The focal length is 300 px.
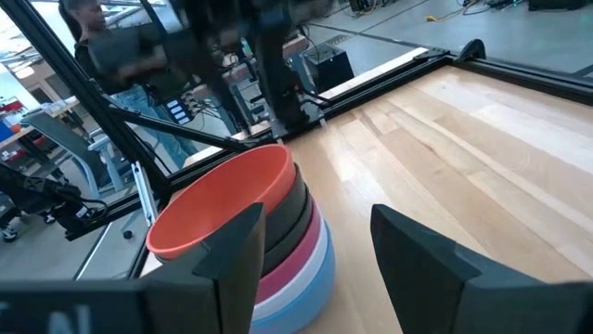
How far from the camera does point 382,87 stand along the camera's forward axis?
0.690m

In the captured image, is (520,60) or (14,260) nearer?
(520,60)

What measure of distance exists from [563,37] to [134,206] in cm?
321.3

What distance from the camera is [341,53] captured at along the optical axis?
2.461 meters

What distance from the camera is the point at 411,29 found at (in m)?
4.189

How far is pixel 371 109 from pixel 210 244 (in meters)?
0.632

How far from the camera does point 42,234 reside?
10.767ft

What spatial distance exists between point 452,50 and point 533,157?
0.405 metres

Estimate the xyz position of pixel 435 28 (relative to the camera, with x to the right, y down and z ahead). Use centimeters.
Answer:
(180.4, -179.8, 384.5)

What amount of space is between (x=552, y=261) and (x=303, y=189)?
0.228 metres

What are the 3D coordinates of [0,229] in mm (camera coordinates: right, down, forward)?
(-3441, 729, 3435)

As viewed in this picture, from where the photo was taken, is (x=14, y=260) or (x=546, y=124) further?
(x=14, y=260)

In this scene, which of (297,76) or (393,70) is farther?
(393,70)

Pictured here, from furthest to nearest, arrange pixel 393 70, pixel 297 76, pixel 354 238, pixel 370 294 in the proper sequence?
pixel 393 70 > pixel 297 76 > pixel 354 238 > pixel 370 294

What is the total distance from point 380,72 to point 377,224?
75.2cm

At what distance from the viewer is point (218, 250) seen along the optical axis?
68 mm

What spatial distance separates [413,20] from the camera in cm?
451.4

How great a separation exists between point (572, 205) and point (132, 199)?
82.1cm

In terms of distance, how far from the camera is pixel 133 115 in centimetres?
62.8

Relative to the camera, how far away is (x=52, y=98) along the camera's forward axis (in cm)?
390.7

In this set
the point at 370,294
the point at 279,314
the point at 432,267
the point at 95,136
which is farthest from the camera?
the point at 95,136

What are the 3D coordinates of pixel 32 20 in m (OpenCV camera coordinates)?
(-0.463, -0.257, 0.517)

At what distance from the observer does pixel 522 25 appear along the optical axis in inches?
112.18
